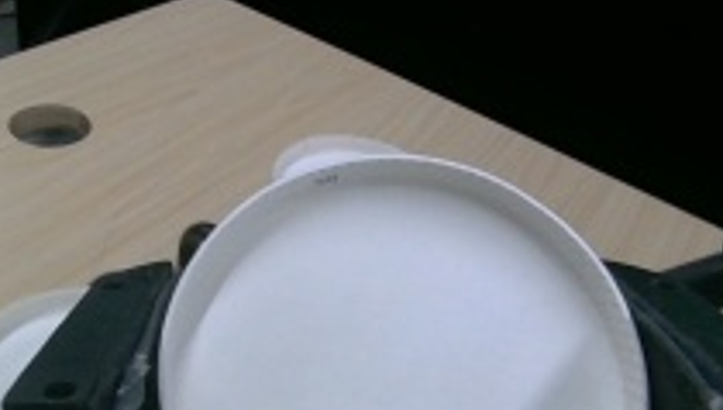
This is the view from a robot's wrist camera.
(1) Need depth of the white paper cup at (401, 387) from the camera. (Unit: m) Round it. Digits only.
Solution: 0.08
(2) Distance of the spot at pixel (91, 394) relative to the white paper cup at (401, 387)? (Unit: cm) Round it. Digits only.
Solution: 3
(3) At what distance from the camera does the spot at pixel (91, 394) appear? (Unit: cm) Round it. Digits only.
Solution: 7
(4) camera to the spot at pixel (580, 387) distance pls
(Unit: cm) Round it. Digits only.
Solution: 8
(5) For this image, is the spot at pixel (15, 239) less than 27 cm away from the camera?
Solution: no
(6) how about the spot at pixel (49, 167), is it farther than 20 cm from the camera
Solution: yes
